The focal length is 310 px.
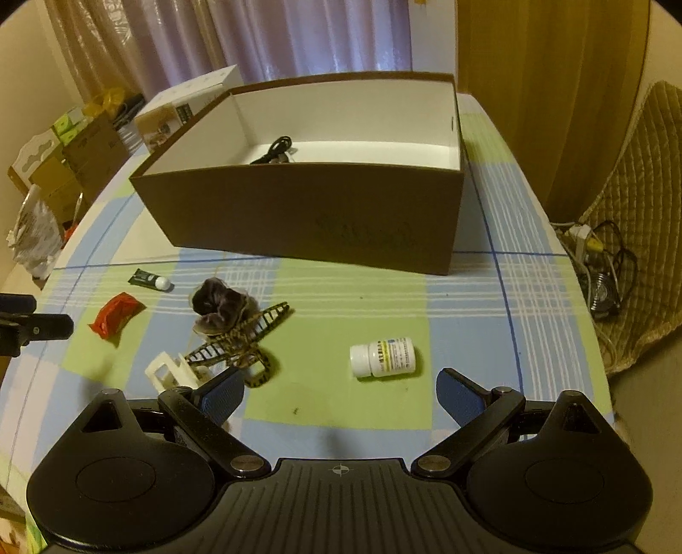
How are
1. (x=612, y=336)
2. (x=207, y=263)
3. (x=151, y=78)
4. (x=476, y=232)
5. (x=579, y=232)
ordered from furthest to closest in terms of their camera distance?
(x=151, y=78) > (x=579, y=232) > (x=612, y=336) > (x=207, y=263) > (x=476, y=232)

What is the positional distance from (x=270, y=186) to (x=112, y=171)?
4.356ft

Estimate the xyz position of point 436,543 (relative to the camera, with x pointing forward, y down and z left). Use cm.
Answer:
(3.6, 3.8, -1.5)

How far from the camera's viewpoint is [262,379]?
0.834 ft

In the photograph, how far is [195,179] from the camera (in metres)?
0.263

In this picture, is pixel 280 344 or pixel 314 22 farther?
pixel 314 22

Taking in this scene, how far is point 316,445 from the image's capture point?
21.8 cm

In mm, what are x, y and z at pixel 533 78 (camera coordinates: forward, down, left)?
(471, -464, -417)

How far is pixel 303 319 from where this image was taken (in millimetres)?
286

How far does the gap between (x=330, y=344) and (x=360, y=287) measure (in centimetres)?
6.3

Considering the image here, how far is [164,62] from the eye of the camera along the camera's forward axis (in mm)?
1065

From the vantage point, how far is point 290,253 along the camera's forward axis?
0.325 m

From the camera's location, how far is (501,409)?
7.7cm

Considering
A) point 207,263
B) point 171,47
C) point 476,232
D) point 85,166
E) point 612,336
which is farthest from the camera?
point 171,47

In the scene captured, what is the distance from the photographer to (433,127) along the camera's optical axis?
15.42 inches

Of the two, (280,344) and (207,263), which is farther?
(207,263)

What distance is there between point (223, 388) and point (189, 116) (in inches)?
19.93

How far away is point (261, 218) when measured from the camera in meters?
0.289

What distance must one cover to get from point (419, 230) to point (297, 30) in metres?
1.403

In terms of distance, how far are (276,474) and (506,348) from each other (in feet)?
0.784

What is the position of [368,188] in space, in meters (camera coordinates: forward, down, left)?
(0.229, -0.079, -0.021)

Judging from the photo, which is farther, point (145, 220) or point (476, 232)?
point (145, 220)

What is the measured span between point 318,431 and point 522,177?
0.397m
